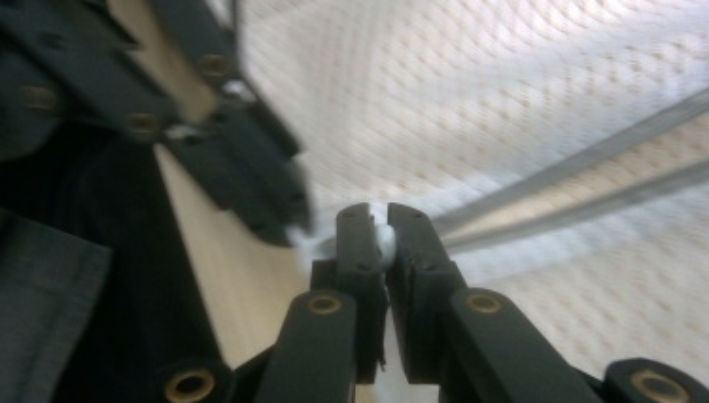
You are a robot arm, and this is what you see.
Who is nearer to the camera, the spot at (350, 260) or the spot at (675, 80)? Answer: Closer: the spot at (350, 260)
Is distance camera to the spot at (494, 258) smaller than 10 cm? (yes/no) Answer: no
What's the depth to the spot at (29, 209) (centimeters)? Answer: Roughly 18.0 cm from the viewpoint.
which one closer to camera, the spot at (95, 258) or the spot at (706, 144)? Answer: The spot at (706, 144) is nearer.
I want to know how far the spot at (350, 260) is from the spot at (706, 144). Give it in centimeters. Answer: About 12.5 cm, straight-line.
Tell me the distance from the viewpoint to the spot at (636, 112). Give it in centimeters. Answer: Depth: 13.6 cm.
What is the direct line distance between the spot at (494, 258) and the spot at (636, 112) (centimeters)? Answer: I'd say 6.7 cm.
